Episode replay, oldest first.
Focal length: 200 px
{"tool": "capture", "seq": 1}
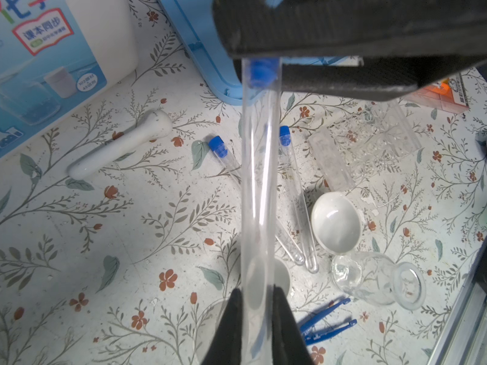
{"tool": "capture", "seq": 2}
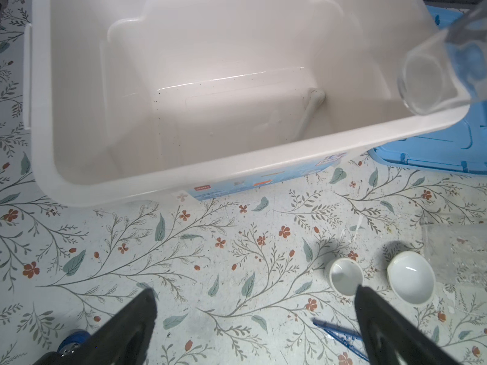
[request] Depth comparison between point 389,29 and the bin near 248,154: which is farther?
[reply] point 389,29
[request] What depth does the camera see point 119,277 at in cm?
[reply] 28 centimetres
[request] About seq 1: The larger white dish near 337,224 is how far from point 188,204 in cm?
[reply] 17 centimetres
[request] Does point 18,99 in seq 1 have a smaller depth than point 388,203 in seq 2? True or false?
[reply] true
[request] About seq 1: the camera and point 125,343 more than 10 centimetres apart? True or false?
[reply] true
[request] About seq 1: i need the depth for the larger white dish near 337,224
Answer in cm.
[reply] 23 centimetres
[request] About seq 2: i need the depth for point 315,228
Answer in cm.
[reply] 30 centimetres
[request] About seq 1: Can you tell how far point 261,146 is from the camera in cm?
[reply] 8 centimetres
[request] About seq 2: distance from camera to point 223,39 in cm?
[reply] 29 centimetres
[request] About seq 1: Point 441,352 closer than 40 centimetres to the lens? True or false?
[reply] true
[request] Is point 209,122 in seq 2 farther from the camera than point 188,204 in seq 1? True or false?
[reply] true
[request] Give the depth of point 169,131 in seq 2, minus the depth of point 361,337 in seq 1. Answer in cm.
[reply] 10 centimetres
